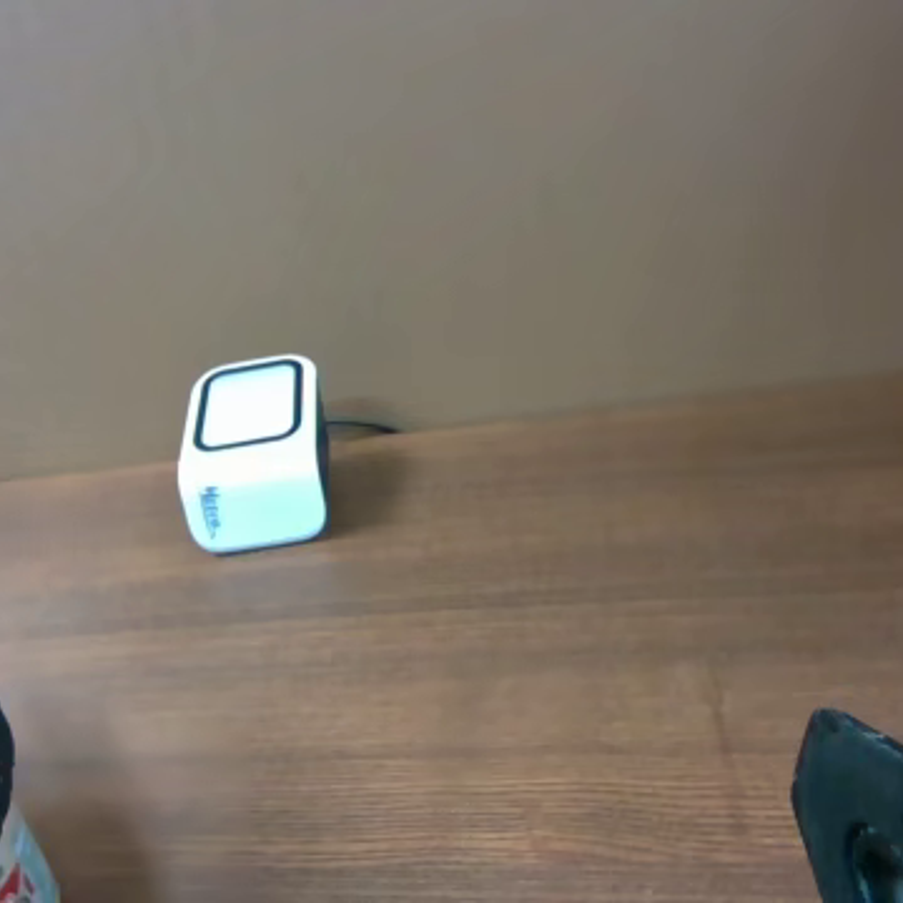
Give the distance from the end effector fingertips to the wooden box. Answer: This image doesn't seem to have a wooden box in it.
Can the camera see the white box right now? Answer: Yes
